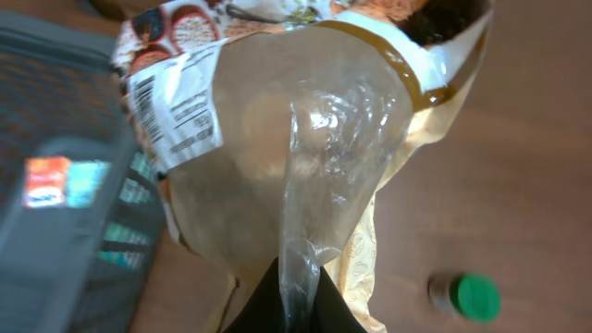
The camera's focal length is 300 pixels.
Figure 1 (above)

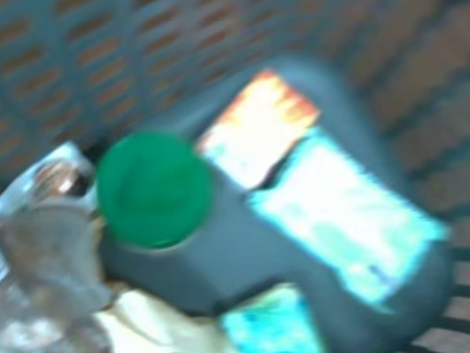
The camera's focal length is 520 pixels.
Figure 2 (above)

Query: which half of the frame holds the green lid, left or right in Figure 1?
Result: right
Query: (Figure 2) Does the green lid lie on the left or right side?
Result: left
